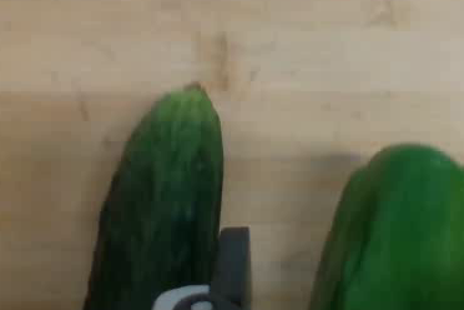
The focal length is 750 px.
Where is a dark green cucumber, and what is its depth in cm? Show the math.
Pixel: (160, 205)
Edges: (109, 195), (218, 213)
Apparent size = sqrt((218 - 109)**2 + (213 - 195)**2) = 110 px
Actual size ~ 3.5 cm
Distance = focal length * actual size / apparent size = 750 * 3.5 / 110 = 23.9 cm
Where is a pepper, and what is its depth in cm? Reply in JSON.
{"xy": [434, 261], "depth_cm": 20.7}
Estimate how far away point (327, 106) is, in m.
0.271
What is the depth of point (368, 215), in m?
0.216
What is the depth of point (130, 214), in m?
0.230
